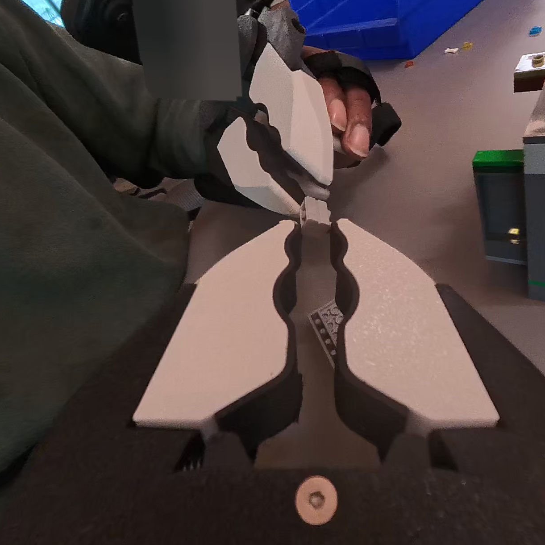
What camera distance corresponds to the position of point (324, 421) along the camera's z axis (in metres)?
0.19

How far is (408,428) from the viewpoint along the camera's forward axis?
6.4cm

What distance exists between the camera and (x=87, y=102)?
1.196 feet

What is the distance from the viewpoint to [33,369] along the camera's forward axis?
0.778 feet

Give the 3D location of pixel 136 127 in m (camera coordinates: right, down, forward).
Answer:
(-0.138, -0.156, 0.391)

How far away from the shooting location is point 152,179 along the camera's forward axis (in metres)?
0.46

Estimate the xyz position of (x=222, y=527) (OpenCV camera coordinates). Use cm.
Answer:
(-0.6, 3.3, 5.1)

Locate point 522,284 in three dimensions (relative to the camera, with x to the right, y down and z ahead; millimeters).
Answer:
(132, 6, 173)

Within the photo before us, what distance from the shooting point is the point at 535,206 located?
125mm

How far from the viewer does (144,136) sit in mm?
400

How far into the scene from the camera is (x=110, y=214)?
0.30 meters

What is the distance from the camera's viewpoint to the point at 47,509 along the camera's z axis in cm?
5.9
